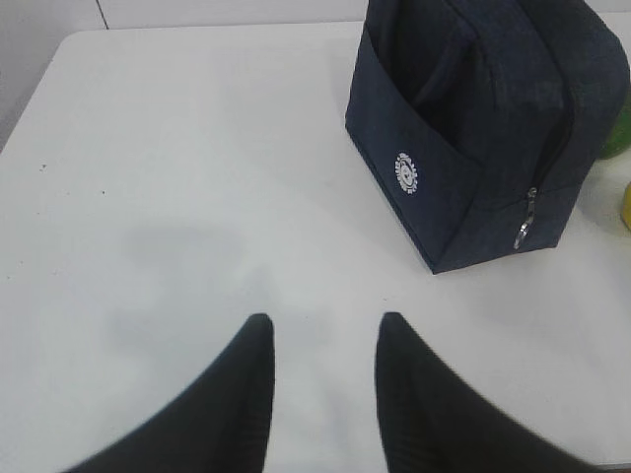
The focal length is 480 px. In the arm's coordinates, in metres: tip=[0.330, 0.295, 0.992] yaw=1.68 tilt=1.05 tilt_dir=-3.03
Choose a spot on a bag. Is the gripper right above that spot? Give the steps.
Bag: at (483, 128)
Going straight down, the gripper lands: below the image
Gap right in the image ≈ 0.103 m
Gap up in the image ≈ 0.190 m
Image right, in the arm's axes = (cos(yaw), sin(yaw)) = (cos(1.68), sin(1.68)) = (-0.109, 0.994)
Image up, in the arm's axes = (-sin(yaw), cos(yaw)) = (-0.994, -0.109)
Move = gap right × image right + gap up × image up = 0.103 × (-0.109, 0.994) + 0.190 × (-0.994, -0.109) = (-0.200, 0.082) m
Target = tip + move = (0.330, 0.295) + (-0.200, 0.082) = (0.130, 0.377) m
Distance to move = √((-0.200)² + 0.082²) = 0.216 m
Lined up (within 0.02 m)? 0.216 ≥ 0.02, so no
